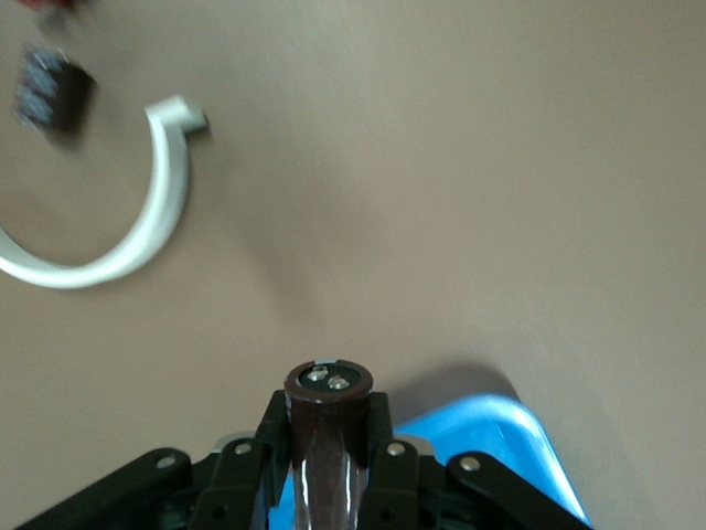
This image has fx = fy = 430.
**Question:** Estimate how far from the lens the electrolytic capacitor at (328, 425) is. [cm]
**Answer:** 13 cm

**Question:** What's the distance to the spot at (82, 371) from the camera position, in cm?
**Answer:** 31 cm

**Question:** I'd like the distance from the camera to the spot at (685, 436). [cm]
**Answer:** 28 cm

